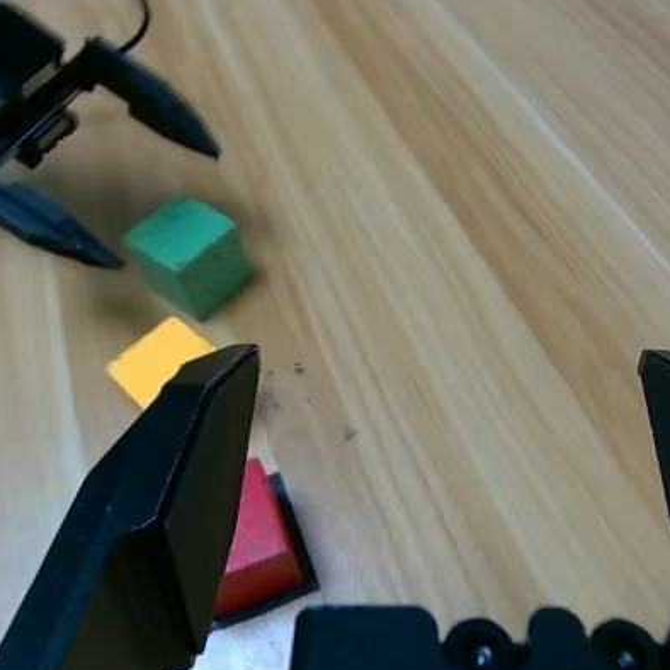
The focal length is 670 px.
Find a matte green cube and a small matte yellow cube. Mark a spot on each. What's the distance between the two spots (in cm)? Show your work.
Matte green cube: at (186, 245), depth ≈ 32.6 cm
Small matte yellow cube: at (148, 364), depth ≈ 28.9 cm
Gap in the image plane ≈ 5.7 cm
Depth gap = 32.6 - 28.9 = 3.7 cm
Total distance = √(gap in the image plane² + depth gap²) = √(5.7² + 3.7²) = 6.8 cm
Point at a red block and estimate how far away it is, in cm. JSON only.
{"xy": [242, 589], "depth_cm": 24.7}
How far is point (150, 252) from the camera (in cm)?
32.6
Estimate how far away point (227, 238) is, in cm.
33.2
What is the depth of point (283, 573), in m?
0.25
